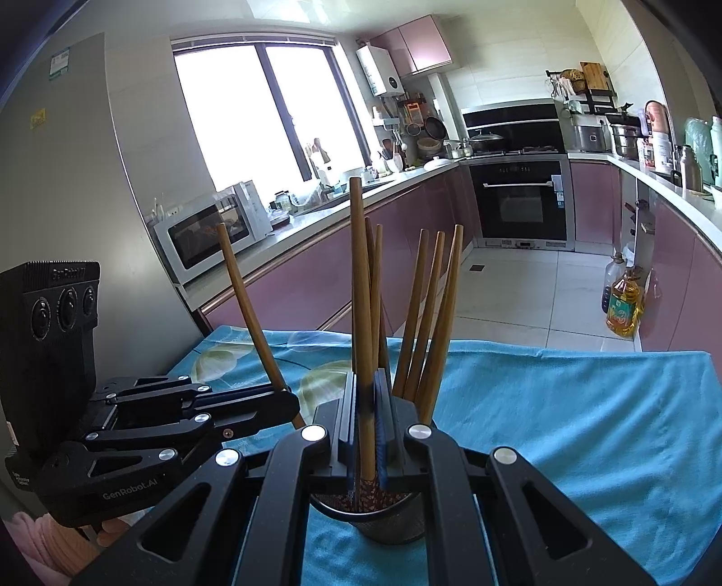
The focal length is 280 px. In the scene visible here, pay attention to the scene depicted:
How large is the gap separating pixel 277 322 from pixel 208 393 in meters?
0.817

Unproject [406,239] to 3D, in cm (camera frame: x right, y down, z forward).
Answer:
(24.0, -40.0, 147.9)

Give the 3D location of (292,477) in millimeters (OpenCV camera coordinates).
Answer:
(-18, 43, 61)

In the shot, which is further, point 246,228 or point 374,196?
point 374,196

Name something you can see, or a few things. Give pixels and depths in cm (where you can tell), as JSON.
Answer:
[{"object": "microwave", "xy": [208, 230], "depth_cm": 85.2}, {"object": "black mesh holder", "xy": [387, 518]}, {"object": "blue floral cloth", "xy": [563, 428], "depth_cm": 18.8}, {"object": "oil bottle", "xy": [624, 302]}]

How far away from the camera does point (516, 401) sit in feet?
0.776

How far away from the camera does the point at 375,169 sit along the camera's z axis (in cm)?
211.1

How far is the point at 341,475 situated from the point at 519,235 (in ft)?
7.938

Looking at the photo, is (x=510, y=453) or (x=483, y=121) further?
(x=483, y=121)

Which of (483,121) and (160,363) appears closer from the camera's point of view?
(160,363)

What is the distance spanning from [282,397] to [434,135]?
9.312ft

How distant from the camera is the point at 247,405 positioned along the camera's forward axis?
4.75 inches

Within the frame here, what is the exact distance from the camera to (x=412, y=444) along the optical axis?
7.5cm

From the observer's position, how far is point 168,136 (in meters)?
0.893

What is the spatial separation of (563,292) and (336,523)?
1794mm

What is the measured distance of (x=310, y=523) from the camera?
7.66 inches

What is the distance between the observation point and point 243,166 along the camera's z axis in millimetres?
1360

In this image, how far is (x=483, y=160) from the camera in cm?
179.4
